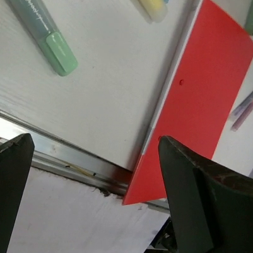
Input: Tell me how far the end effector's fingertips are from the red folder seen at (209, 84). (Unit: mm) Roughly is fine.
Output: 319 mm
